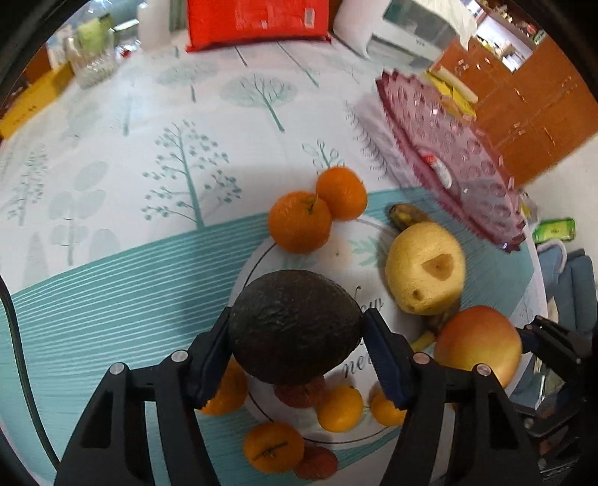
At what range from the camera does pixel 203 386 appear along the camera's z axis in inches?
2.48

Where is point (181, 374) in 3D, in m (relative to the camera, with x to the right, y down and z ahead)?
(-0.040, 0.041, 0.064)

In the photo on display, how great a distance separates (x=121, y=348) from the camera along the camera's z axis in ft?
0.393

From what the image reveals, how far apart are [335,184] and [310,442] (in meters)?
0.198

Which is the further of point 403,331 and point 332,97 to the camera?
point 332,97

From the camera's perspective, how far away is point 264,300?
0.089 meters

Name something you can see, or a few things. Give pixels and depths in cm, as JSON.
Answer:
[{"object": "dark avocado", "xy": [296, 325], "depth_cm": 8.7}, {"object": "white plate", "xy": [335, 258], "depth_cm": 18.4}]

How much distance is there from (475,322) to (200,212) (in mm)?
203

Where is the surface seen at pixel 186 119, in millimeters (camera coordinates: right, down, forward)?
(-116, -141, 190)

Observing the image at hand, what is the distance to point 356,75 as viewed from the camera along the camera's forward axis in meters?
0.303

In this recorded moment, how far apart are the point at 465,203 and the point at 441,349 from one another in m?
0.249

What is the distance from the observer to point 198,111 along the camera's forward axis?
196mm

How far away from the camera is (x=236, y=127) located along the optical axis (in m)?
0.200

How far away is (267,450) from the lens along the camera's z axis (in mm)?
98

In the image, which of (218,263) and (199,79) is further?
(199,79)

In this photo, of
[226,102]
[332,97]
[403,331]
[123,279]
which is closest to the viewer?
[123,279]

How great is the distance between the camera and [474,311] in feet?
0.349

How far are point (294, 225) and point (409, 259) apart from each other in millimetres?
84
